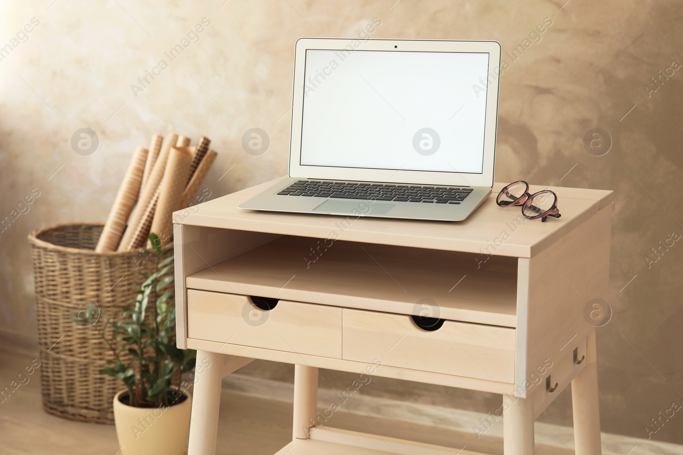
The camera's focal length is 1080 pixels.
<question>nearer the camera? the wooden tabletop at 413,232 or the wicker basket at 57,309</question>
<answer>the wooden tabletop</answer>
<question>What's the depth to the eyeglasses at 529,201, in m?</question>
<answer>1.50 m</answer>
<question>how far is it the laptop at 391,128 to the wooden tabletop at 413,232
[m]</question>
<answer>0.29 m</answer>
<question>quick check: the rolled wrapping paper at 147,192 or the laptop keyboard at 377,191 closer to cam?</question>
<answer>the laptop keyboard</answer>
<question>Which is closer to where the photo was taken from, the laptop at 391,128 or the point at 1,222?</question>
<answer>the laptop at 391,128</answer>
